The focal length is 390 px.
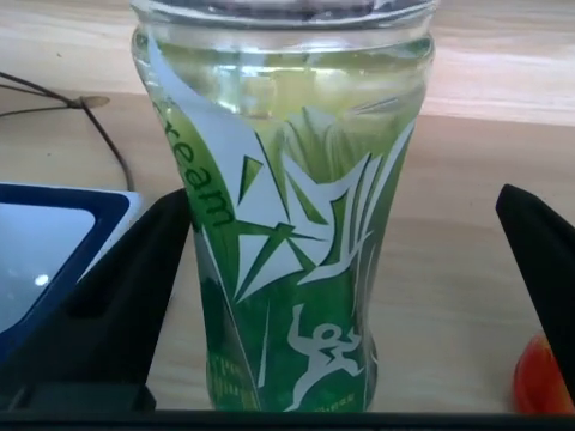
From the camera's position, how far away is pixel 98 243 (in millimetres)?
168

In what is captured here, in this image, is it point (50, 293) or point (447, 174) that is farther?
point (447, 174)

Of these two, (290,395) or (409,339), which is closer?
(290,395)

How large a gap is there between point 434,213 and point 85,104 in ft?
1.424

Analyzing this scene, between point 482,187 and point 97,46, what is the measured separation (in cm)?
48.1

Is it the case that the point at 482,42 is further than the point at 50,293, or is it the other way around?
the point at 482,42

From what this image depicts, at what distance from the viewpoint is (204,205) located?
0.089 meters

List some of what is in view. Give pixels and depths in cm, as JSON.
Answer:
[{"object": "bottle", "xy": [285, 240], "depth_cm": 8.8}, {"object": "scanner", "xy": [10, 263], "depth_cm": 16.6}]

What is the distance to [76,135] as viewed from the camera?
1.404ft

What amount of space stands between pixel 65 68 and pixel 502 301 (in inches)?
22.66

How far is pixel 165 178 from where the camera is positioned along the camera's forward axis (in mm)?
349

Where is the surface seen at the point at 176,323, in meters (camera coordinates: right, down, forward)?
(-0.060, 0.059, 0.219)

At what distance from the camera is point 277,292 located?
0.322 ft

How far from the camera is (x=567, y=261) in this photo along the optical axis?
8.4cm

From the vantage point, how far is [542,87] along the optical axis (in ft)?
1.314

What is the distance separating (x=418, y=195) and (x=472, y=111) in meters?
0.190

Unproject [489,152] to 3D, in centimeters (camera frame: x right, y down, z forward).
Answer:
(19.8, -6.2, 36.8)

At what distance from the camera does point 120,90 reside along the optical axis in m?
0.531
